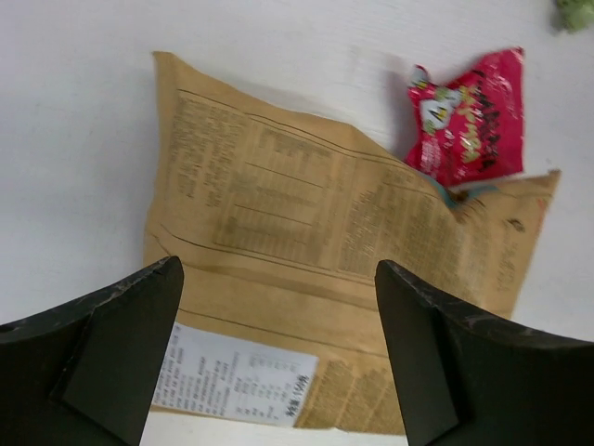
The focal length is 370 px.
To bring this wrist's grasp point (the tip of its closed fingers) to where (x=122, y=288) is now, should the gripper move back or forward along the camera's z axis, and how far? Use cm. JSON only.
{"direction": "back", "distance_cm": 4.2}

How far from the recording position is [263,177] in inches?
7.53

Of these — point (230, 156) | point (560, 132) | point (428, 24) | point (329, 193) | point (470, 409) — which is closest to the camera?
point (470, 409)

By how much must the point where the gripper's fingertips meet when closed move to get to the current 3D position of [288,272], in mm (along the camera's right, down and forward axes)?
(4, 8, 49)

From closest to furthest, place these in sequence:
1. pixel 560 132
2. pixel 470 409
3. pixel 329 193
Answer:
pixel 470 409 < pixel 329 193 < pixel 560 132

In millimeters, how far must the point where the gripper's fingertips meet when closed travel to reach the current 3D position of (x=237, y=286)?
51

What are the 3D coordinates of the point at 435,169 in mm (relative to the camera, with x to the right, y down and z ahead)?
(103, -40, 257)

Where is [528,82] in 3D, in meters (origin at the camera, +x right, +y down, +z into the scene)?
(0.175, -0.106, 0.264)

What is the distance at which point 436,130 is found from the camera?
0.248 metres

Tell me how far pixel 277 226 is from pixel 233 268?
0.033 m

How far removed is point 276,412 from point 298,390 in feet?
0.071

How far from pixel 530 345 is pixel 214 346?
0.546 feet

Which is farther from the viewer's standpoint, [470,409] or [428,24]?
[428,24]

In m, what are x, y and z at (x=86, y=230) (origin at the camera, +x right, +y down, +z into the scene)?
(-0.136, 0.003, 0.243)

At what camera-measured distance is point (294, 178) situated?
198 mm

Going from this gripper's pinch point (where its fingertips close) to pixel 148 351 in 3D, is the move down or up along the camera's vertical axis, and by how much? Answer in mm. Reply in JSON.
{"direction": "down", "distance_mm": 24}

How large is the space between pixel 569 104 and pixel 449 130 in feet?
0.339

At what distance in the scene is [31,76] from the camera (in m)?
0.222

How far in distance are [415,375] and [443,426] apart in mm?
19

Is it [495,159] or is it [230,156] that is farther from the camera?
[495,159]

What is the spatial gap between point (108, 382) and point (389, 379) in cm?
16.1

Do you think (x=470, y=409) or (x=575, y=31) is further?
(x=575, y=31)

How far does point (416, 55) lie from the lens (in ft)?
0.819

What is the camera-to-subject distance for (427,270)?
0.201 metres

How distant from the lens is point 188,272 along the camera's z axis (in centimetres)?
18.9

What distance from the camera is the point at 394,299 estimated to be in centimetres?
12.4

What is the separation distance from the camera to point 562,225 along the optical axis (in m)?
0.290
